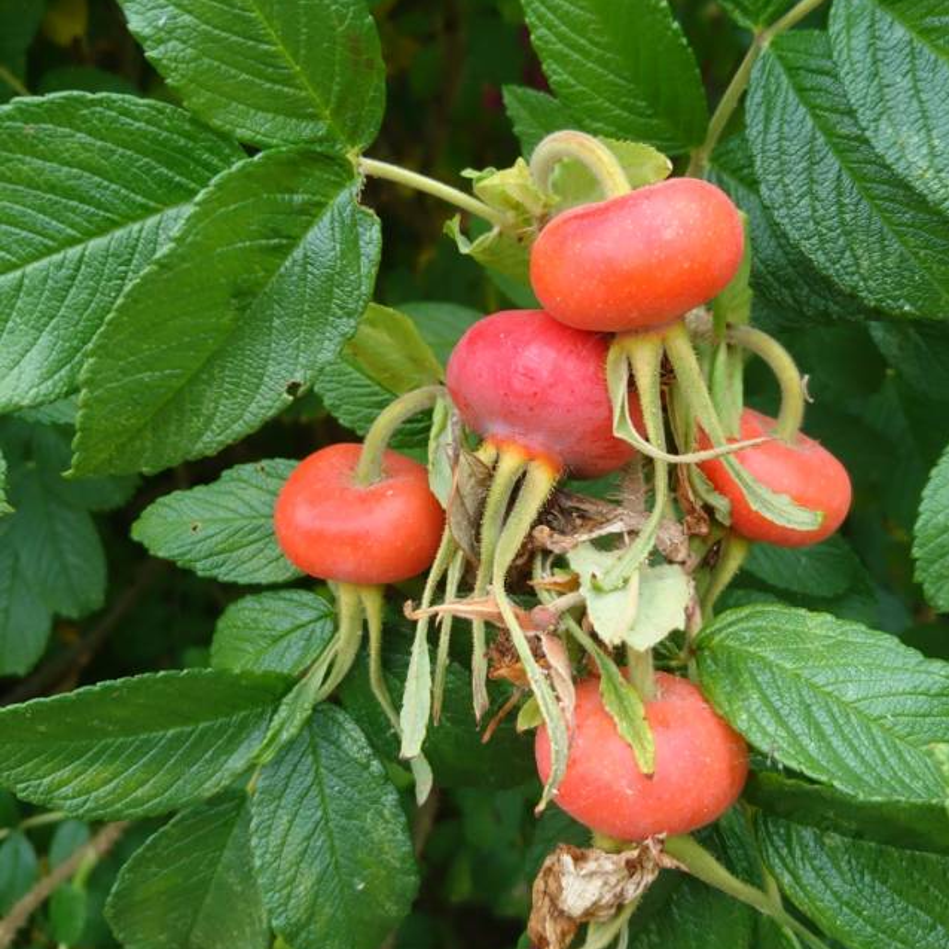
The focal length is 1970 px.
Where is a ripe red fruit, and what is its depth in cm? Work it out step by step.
Position in the image: (677, 765)
Endpoints: (539, 772), (747, 759)
Apparent size = √((747 − 539)² + (772 − 759)²) = 208 px
Real size ≈ 2.3 cm
Distance = focal length × real size ÷ apparent size = 1970 × 2.3 ÷ 208 = 21.8 cm
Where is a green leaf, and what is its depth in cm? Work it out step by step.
Position in the image: (229, 314)
Endpoints: (89, 472), (351, 168)
Apparent size = √((351 − 89)² + (472 − 168)²) = 401 px
Real size ≈ 4.7 cm
Distance = focal length × real size ÷ apparent size = 1970 × 4.7 ÷ 401 = 23.1 cm
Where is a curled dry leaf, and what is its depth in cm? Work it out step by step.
Position in the image: (586, 891)
Endpoints: (527, 931), (662, 841)
Apparent size = √((662 − 527)² + (931 − 841)²) = 162 px
Real size ≈ 1.9 cm
Distance = focal length × real size ÷ apparent size = 1970 × 1.9 ÷ 162 = 23.1 cm
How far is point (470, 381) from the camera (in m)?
0.234
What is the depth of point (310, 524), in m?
0.247
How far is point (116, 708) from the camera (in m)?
0.246
